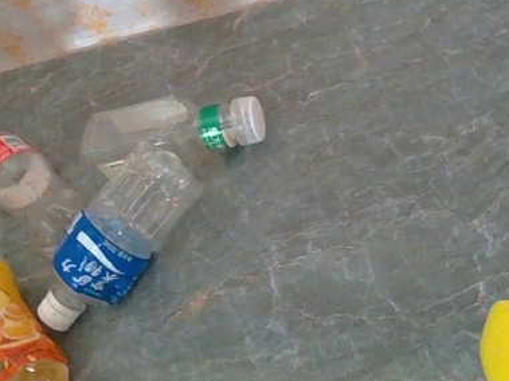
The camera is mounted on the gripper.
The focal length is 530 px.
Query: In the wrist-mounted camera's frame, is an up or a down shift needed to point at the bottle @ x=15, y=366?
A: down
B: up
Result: A
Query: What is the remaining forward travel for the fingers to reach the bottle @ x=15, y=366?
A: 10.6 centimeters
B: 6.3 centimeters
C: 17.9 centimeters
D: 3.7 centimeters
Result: C
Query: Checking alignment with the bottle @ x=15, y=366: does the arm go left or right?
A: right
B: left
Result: B
